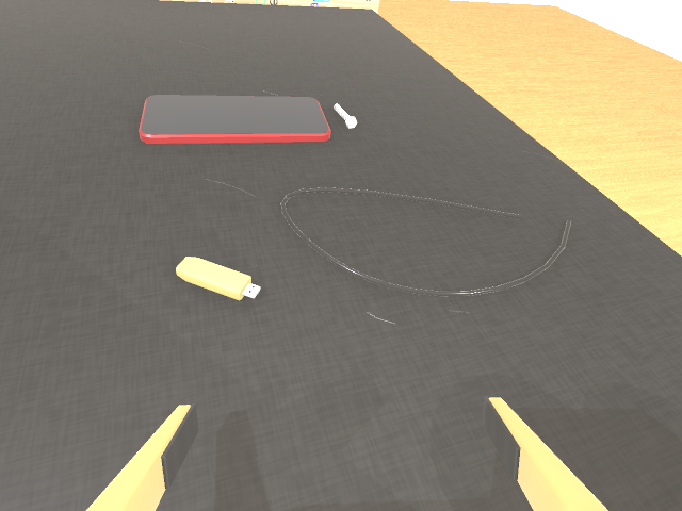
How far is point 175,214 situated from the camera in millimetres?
262

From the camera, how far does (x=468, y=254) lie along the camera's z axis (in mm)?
267

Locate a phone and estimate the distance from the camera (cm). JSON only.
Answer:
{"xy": [231, 119], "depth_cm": 34.2}

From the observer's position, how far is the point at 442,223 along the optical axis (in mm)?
289

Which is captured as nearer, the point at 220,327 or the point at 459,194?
the point at 220,327

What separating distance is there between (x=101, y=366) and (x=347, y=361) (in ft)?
0.37

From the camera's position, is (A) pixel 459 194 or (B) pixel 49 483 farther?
(A) pixel 459 194

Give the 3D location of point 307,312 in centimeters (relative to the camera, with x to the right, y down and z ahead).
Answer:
(-1.8, 3.1, 21.9)

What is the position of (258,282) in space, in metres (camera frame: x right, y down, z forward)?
(-0.047, 0.015, 0.230)

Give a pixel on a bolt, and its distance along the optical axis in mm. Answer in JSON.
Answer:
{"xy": [347, 120], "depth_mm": 368}

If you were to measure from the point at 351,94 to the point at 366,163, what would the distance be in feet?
0.44

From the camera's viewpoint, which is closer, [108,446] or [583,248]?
[108,446]

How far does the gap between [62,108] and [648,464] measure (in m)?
0.46

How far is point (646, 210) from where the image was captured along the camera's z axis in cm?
195.8

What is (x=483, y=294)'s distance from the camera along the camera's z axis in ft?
0.80

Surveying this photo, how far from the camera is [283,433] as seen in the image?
6.78 inches

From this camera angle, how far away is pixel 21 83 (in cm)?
36.1

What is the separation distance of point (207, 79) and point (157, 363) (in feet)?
1.06

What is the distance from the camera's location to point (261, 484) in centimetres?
15.7

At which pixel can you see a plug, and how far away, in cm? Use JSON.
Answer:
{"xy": [216, 278], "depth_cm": 21.8}
